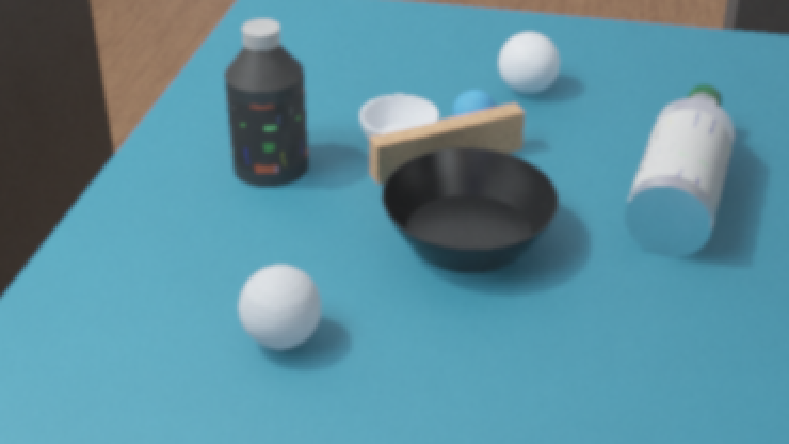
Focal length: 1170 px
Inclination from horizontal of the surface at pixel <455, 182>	59 deg
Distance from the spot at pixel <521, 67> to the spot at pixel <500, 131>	3.8 inches
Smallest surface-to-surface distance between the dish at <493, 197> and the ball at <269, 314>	3.3 inches
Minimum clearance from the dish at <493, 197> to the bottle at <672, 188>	2.0 inches
